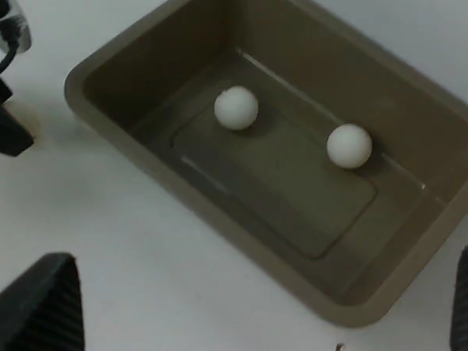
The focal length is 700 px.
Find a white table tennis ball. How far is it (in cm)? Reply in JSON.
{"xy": [236, 104], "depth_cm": 64.1}
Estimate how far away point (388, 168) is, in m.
0.657
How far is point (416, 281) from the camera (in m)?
0.599
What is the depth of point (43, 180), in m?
0.613
